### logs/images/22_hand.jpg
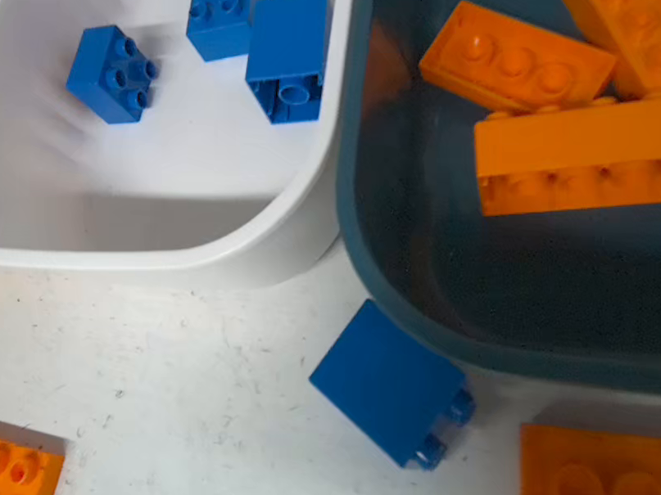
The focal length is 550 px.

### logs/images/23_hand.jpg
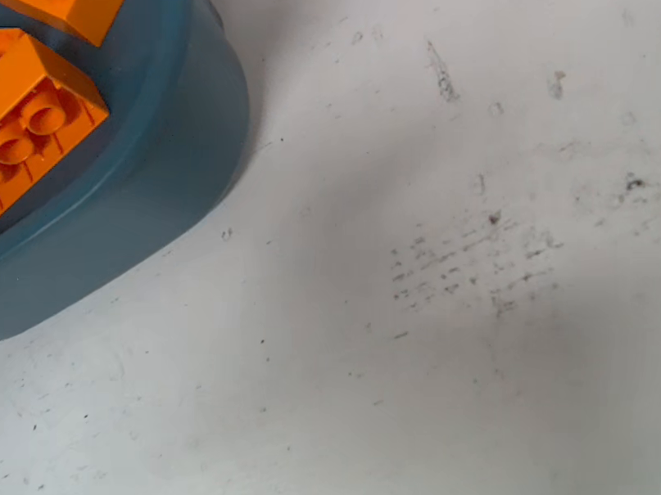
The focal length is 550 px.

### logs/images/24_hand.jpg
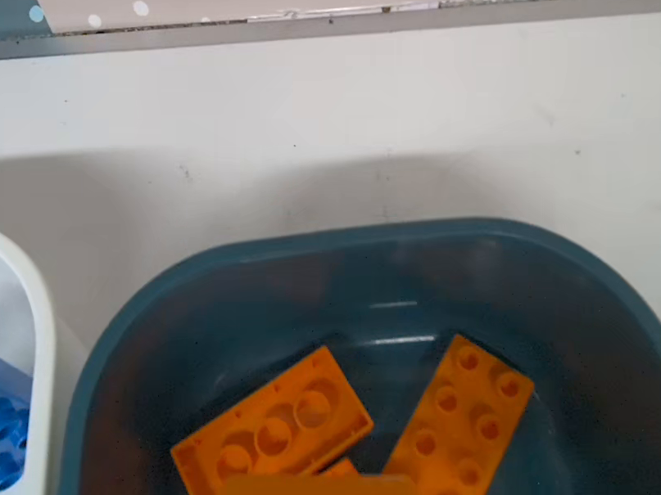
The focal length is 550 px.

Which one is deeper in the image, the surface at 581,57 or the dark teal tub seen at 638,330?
The surface at 581,57 is the more distant one.
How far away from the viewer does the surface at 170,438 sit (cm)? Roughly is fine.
The depth is 19 centimeters.
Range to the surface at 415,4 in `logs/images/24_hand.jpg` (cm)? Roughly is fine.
Somewhere near 32 centimeters.
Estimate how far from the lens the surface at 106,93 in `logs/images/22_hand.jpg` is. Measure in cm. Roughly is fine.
25 centimeters or so.
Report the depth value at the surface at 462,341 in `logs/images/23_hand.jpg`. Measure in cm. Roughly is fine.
Depth: 15 centimeters.
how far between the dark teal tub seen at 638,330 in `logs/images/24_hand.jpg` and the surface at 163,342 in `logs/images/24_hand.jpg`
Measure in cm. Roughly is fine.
14 centimeters or so.
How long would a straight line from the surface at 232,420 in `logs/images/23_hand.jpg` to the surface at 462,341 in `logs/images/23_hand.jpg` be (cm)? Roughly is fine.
Just about 7 centimeters.
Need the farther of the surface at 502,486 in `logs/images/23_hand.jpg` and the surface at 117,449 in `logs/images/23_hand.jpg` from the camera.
Farther: the surface at 117,449 in `logs/images/23_hand.jpg`
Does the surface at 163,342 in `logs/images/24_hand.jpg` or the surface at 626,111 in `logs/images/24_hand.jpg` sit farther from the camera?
My answer is the surface at 626,111 in `logs/images/24_hand.jpg`.
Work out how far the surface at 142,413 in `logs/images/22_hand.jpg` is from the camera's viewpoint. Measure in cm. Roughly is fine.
That's 22 centimeters.
